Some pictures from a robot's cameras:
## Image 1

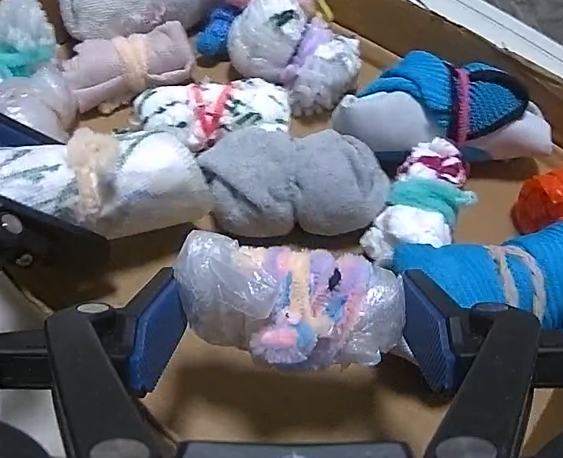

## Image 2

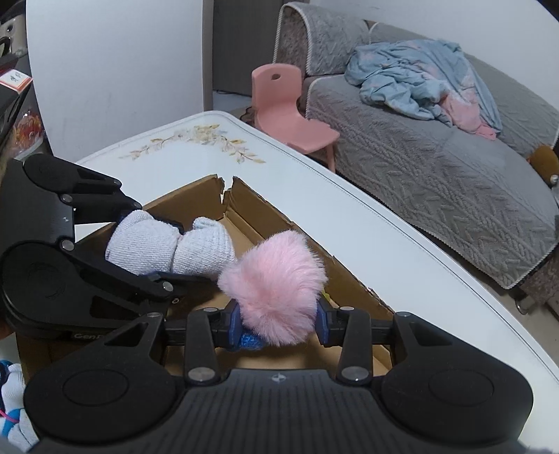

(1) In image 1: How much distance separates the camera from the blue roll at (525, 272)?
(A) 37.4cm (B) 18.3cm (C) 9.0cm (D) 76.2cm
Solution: (B)
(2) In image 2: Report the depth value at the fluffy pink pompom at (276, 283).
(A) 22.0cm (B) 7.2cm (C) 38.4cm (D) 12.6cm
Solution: (D)
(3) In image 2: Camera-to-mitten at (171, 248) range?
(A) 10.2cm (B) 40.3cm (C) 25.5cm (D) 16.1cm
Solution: (D)
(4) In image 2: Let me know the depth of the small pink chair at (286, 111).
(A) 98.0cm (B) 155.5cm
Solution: (A)
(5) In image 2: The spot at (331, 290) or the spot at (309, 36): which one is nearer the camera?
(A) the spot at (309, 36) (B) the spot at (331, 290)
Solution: (B)
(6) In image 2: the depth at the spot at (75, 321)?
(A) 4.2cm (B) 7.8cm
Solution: (B)
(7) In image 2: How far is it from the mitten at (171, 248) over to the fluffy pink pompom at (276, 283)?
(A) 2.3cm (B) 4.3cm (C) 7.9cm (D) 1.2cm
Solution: (C)
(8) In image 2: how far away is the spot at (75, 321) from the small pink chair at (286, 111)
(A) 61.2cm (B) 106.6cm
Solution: (B)
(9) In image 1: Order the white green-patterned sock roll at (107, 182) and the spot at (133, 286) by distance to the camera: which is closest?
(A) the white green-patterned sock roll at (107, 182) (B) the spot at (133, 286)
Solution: (A)
